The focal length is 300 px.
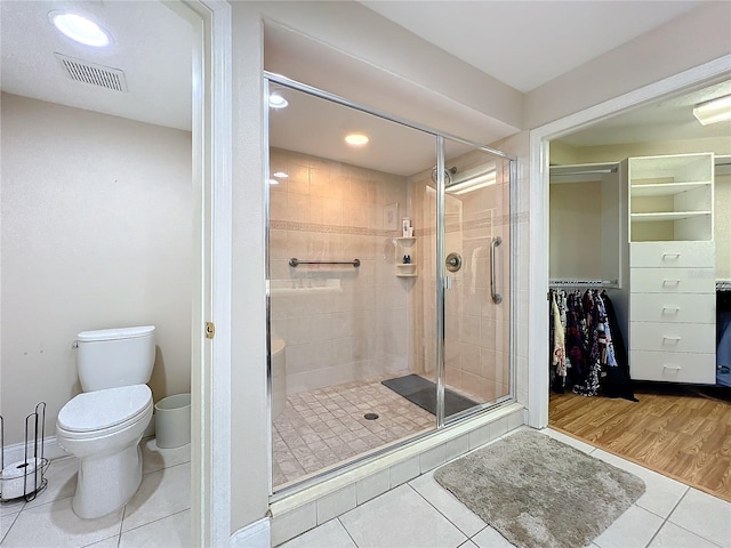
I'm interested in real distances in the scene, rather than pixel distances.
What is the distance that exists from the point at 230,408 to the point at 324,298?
65.3 inches

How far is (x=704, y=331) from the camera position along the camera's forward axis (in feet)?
8.21

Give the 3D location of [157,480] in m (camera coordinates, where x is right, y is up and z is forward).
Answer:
(-1.11, -1.10, 1.61)

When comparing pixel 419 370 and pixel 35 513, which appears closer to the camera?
pixel 35 513

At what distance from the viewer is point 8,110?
1681 millimetres

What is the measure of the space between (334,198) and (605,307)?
2641 millimetres

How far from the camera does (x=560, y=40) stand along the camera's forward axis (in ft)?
5.49

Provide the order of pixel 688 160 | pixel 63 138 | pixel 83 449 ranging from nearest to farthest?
pixel 83 449 → pixel 63 138 → pixel 688 160

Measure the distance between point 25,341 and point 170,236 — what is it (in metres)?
0.95

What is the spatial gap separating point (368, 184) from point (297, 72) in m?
1.43

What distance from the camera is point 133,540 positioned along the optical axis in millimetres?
1247

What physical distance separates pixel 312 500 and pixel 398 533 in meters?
0.38

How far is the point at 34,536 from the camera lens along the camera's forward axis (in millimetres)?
1269

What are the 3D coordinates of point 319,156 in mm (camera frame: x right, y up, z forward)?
(-398, 1006, 2602)

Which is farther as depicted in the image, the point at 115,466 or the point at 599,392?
the point at 599,392

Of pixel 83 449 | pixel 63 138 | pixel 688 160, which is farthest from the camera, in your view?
pixel 688 160

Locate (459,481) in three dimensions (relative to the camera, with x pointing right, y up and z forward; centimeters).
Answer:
(49, -107, 157)

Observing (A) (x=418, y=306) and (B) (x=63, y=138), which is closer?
(B) (x=63, y=138)

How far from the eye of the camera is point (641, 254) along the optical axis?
2637mm

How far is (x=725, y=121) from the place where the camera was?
2.46 m

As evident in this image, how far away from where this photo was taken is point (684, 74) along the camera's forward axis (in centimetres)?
150

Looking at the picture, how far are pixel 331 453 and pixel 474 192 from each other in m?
2.15

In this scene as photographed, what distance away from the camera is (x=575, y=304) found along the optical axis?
2.79 meters
